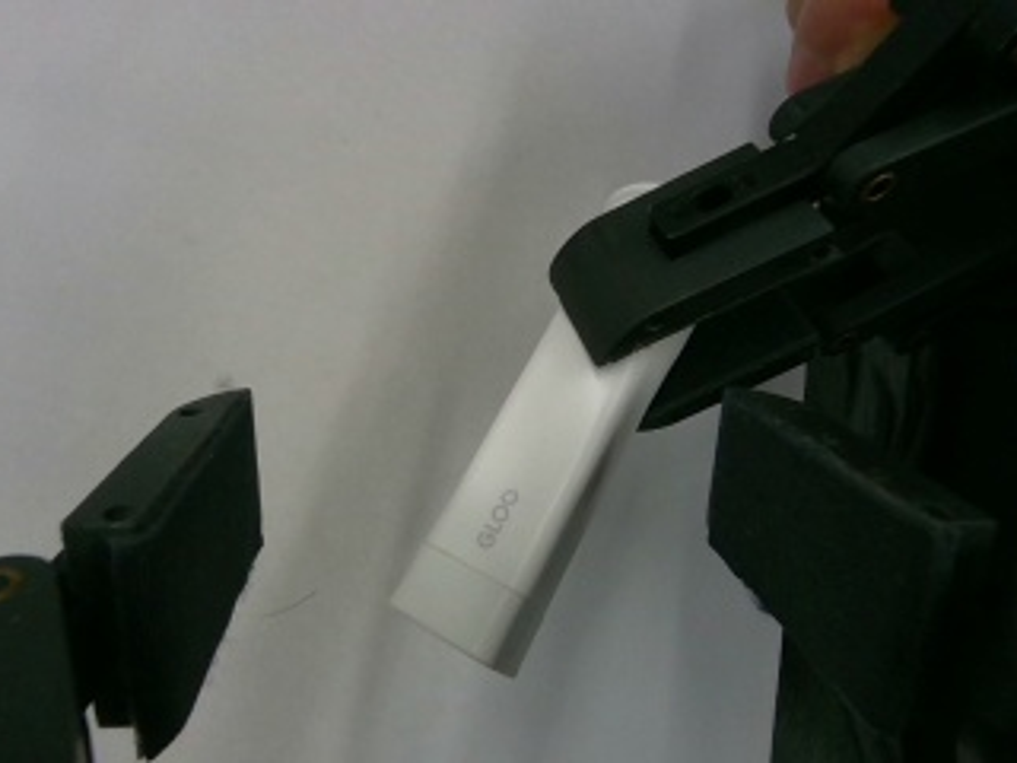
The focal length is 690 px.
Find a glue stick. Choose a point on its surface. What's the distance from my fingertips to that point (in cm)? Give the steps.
Where the fingertips would meet: pixel (487, 427), depth ≈ 11.4 cm
Glue stick: pixel (535, 491), depth ≈ 10.9 cm
Ahead = object depth - fingertip depth = 10.9 - 11.4 = -0.5 cm
Right of the fingertips ≈ 0.7 cm
Down from the fingertips ≈ 1.0 cm
Total distance = √(ahead² + right² + down²) = √((-0.5)² + 0.7² + 1.0²) = 1.3 cm
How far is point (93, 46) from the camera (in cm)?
23.3
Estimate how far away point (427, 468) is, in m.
0.19
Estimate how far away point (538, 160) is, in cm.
22.5
